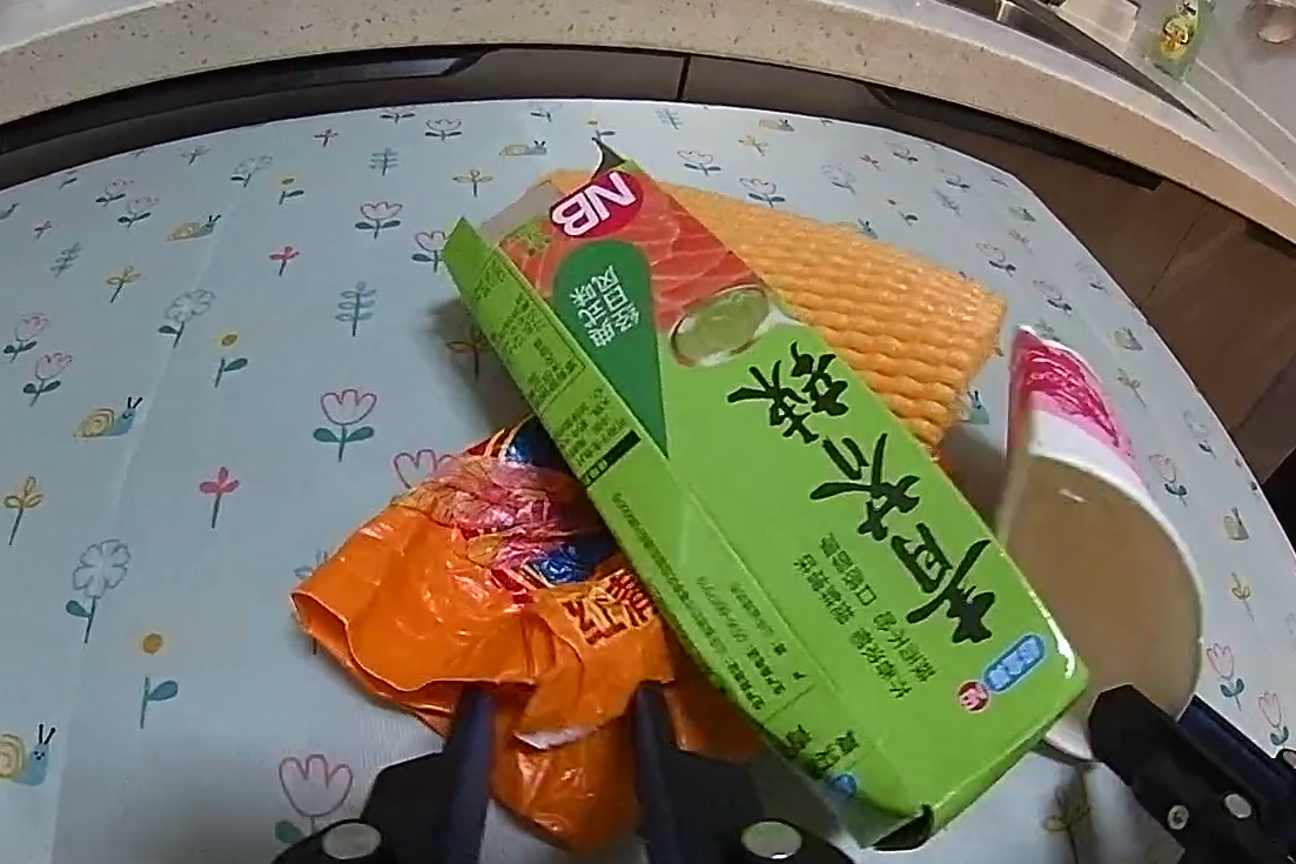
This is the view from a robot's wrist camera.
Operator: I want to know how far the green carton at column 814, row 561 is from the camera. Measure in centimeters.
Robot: 11.6
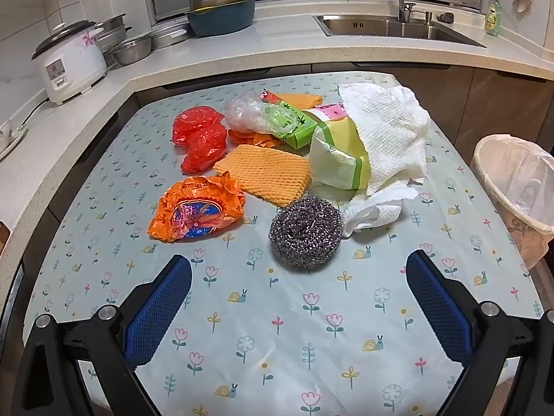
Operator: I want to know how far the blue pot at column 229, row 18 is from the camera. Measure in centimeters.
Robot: 80.5
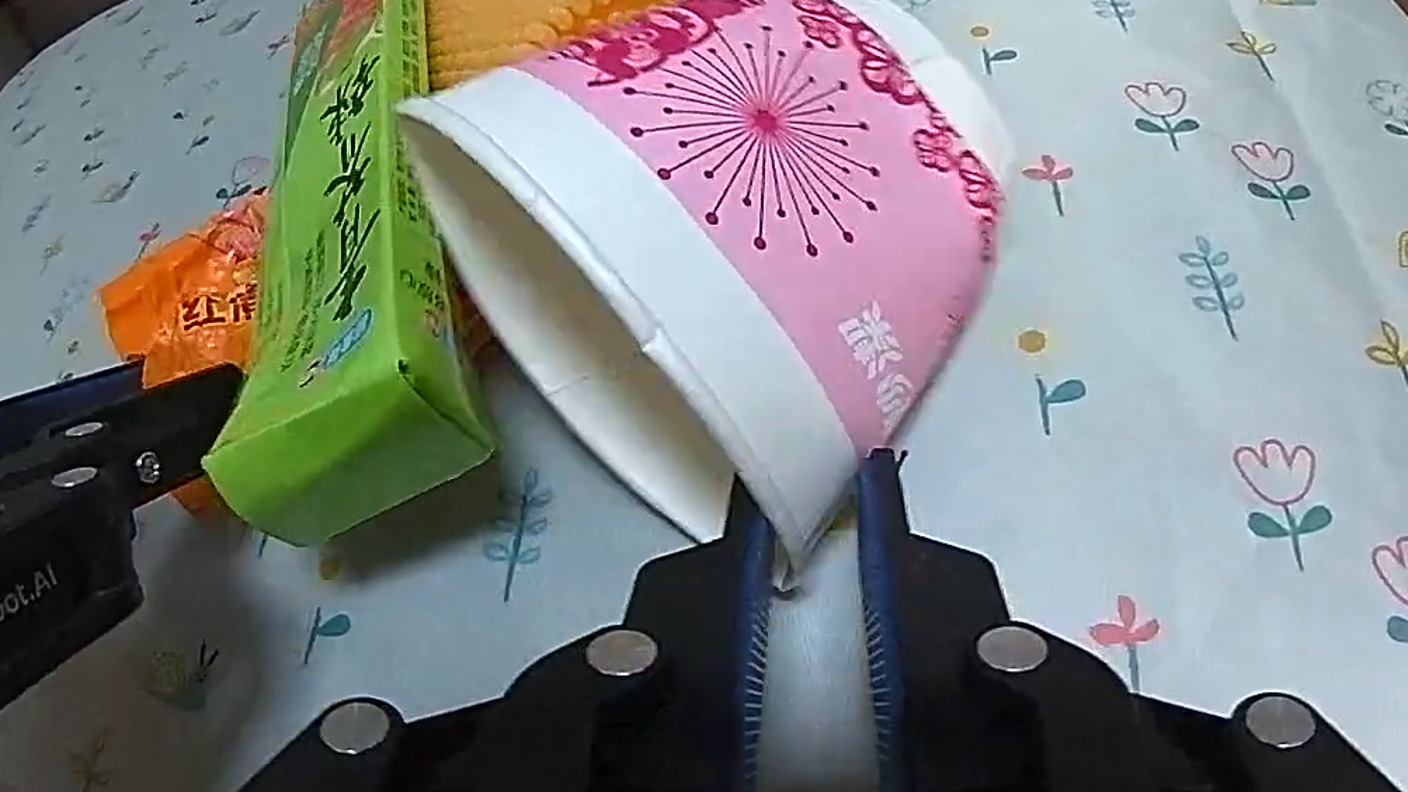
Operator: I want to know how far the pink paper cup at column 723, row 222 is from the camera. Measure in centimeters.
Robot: 11.3
